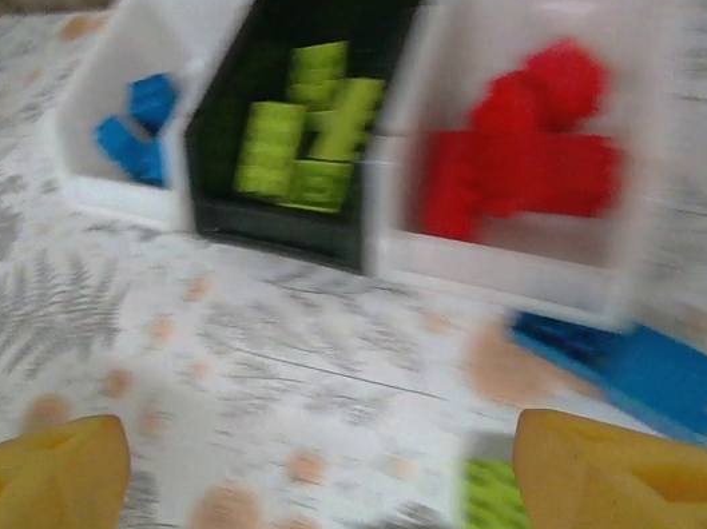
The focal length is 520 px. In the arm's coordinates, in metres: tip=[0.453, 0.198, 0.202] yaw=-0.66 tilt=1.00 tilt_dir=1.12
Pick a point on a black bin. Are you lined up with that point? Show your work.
Black bin: at (285, 234)
Going straight down, the gripper lands at: (443, 500)
Offset right in the image ≈ -0.067 m
Offset up in the image ≈ 0.138 m
Image right, in the arm's axes = (cos(yaw), sin(yaw)) = (cos(-0.66), sin(-0.66)) = (0.790, -0.613)
Image up, in the arm's axes = (-sin(yaw), cos(yaw)) = (0.613, 0.790)
Move = offset right × image right + offset up × image up = -0.067 × (0.790, -0.613) + 0.138 × (0.613, 0.790) = (0.032, 0.150) m
Target = tip + move = (0.453, 0.198) + (0.032, 0.150) = (0.485, 0.348) m
Length of the move = √(0.032² + 0.150²) = 0.153 m
Lined up (within 0.02 m)? 0.153 ≥ 0.02, so no
